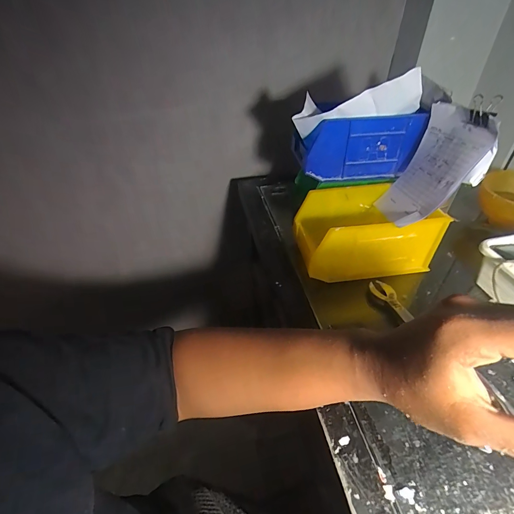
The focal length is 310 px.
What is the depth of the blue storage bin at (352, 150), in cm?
43.9
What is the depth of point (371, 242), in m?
0.38
